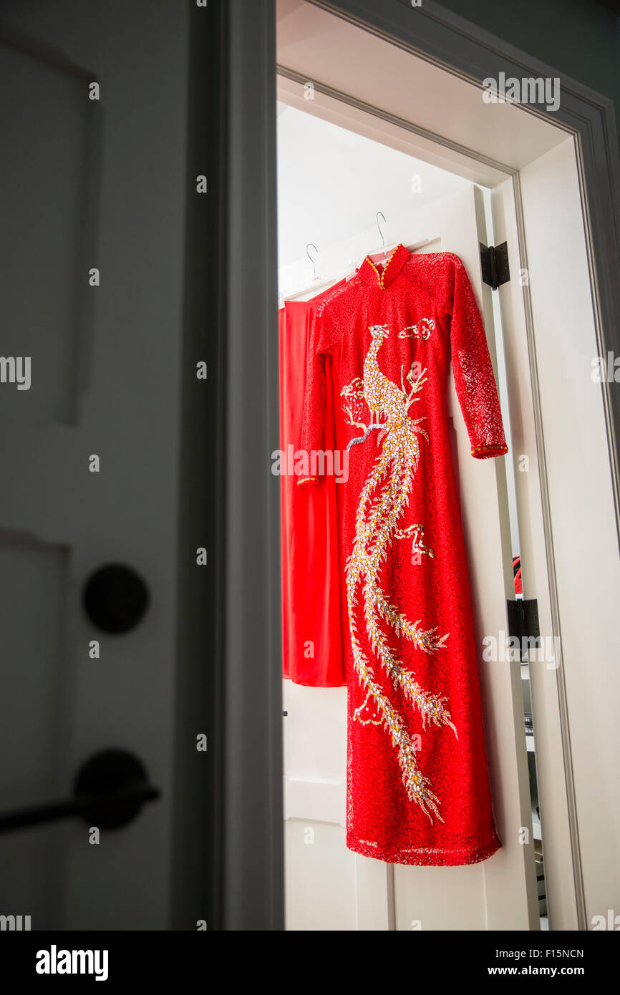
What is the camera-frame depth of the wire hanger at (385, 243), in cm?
173.0
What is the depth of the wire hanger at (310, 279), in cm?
193.9
